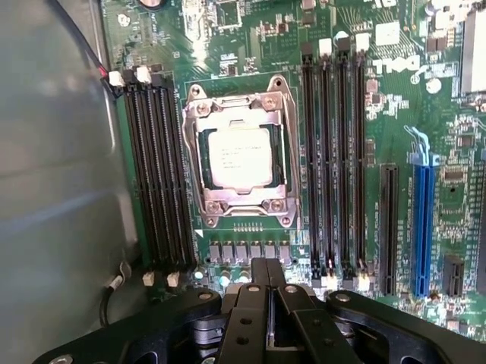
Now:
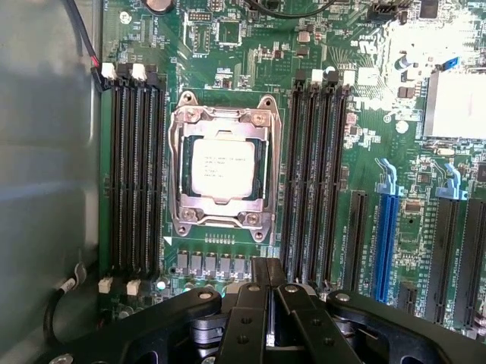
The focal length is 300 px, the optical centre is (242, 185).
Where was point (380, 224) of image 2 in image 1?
[416, 197]
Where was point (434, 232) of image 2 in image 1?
[482, 199]
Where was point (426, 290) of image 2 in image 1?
[476, 262]
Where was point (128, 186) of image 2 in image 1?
[155, 187]
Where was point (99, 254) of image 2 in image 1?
[141, 250]
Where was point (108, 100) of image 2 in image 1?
[122, 106]
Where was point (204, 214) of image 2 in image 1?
[229, 205]
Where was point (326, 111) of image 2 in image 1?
[342, 82]
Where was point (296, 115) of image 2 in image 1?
[309, 92]
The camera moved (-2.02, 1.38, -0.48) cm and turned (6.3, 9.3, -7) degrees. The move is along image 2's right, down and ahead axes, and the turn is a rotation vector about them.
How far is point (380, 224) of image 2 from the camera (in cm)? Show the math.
Match in image 1: (416, 197)
Lens distortion: small
Corrected for the turn = (416, 197) rotated by (-6.3, -9.3, 7) degrees = (354, 245)
Disparity in x = 354 - 380 = -26 px
Pixels from centre = 354 - 242 = 112 px
Depth = (focal length * move right - pixels from centre * move ahead) / disparity = (300 * (-2.02) - 112 * (-0.48)) / (-26) = (-606 - (-53.76)) / (-26) = -552.24 / (-26) = 21.2 cm
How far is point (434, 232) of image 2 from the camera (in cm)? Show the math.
Match in image 1: (482, 199)
Lens distortion: small
Corrected for the turn = (482, 199) rotated by (-6.3, -9.3, 7) degrees = (409, 253)
Disparity in x = 409 - 434 = -25 px
Pixels from centre = 409 - 242 = 167 px
Depth = (focal length * move right - pixels from centre * move ahead) / disparity = (300 * (-2.02) - 167 * (-0.48)) / (-25) = (-606 - (-80.16)) / (-25) = -525.84 / (-25) = 21.0 cm
